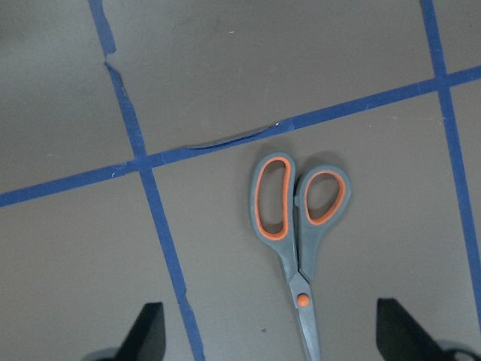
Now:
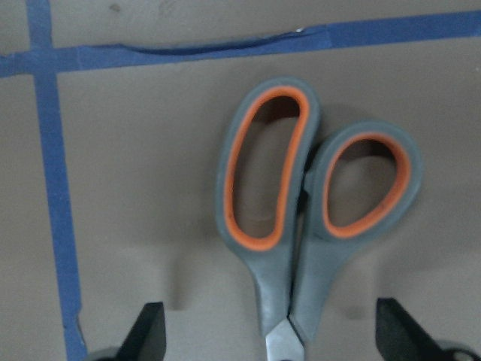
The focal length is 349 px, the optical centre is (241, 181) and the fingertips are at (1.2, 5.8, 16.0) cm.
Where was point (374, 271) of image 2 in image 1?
[338, 238]
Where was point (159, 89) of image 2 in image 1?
[209, 166]
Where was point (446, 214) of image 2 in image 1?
[367, 203]
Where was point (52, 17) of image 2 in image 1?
[144, 139]
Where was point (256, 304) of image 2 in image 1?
[280, 267]
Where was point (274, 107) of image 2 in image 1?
[271, 166]
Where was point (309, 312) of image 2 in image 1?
[308, 265]
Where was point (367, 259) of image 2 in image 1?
[333, 233]
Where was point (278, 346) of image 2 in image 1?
[296, 286]
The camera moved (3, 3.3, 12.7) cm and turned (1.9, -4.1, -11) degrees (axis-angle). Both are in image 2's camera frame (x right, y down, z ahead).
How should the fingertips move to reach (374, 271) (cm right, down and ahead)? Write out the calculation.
Match in image 1: (338, 238)
Lens distortion: small, but the shift is too small to rely on once the turn is undone
Depth by eye: about 14.8 cm
Right of the camera = (x - centre x) * depth / focal length = (374 - 241) * 14.8 / 349 = 5.6 cm
Down from the camera = (y - centre y) * depth / focal length = (271 - 181) * 14.8 / 349 = 3.8 cm
From the fingertips = (right, down, depth) - fingertips = (5.6, 3.8, 14.8) - (1.2, 5.8, 16.0) = (4.4, -2.0, -1.2) cm
Would the fingertips close on that exact spot? no
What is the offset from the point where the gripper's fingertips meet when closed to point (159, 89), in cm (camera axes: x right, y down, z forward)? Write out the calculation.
Match in image 1: (209, 166)
Lens distortion: small
Without the rotation = (209, 166) rotated by (-1.9, 4.1, 11) degrees = (236, 174)
Parallax in y = 174 - 89 = 85 px
Pixels from centre = 174 - 181 = -7 px
Depth = (focal length * move down - pixels from centre * move ahead) / parallax = (349 * 3.3 - (-7) * 12.7) / 85 = (1151.7 - (-88.9)) / 85 = 1240.6 / 85 = 14.6 cm
Right of the camera = (x - centre x) * depth / focal length = (159 - 241) * 14.6 / 349 = -3.4 cm
Down from the camera = (y - centre y) * depth / focal length = (89 - 181) * 14.6 / 349 = -3.8 cm
From the fingertips = (right, down, depth) - fingertips = (-3.4, -3.8, 14.6) - (1.2, 5.8, 16.0) = (-4.6, -9.6, -1.4) cm
Would the fingertips close on that exact spot? no
